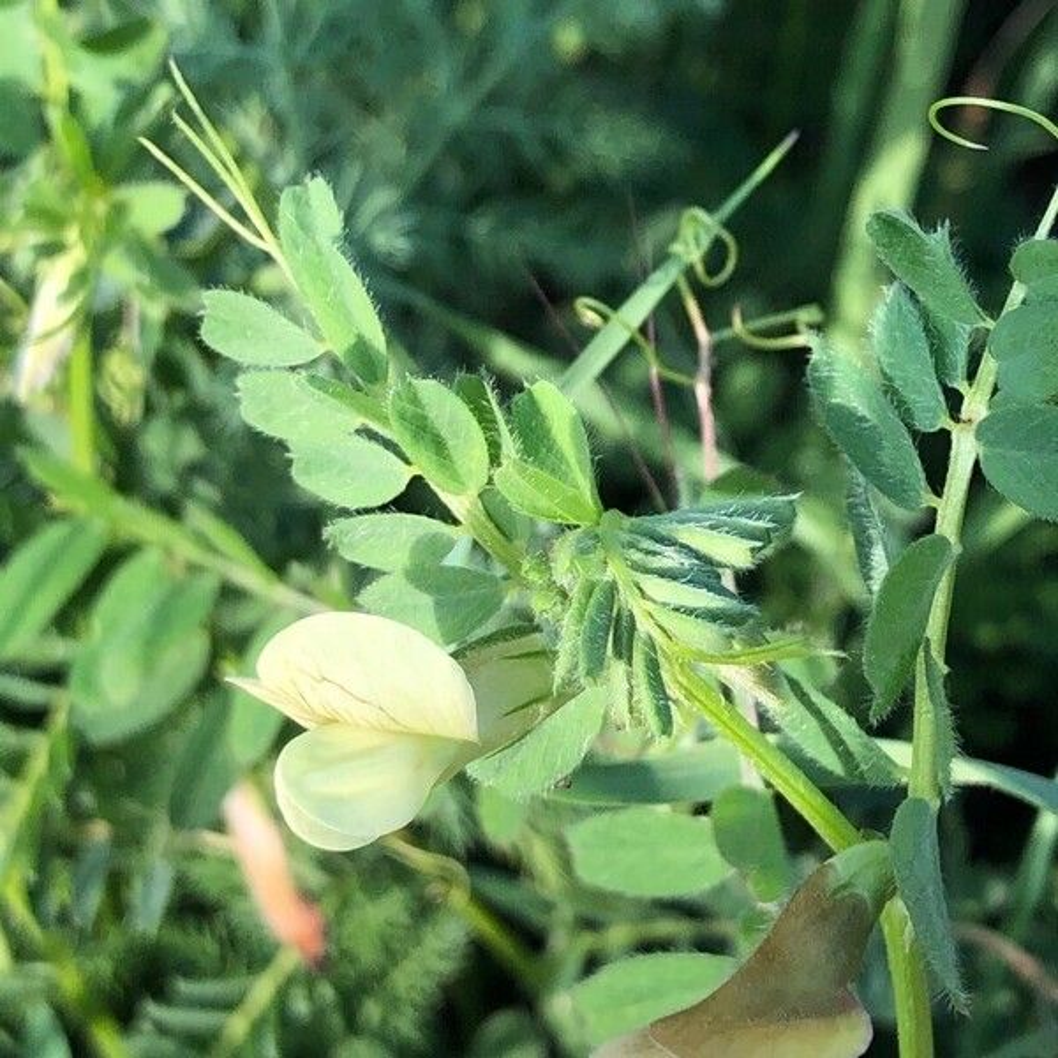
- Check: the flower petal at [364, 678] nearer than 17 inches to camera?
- yes
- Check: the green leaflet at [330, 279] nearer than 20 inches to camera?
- yes
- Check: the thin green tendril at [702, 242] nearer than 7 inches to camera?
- no
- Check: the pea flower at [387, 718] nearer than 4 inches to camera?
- no
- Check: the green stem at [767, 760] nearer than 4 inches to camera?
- no
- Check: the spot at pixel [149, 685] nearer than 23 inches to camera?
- yes
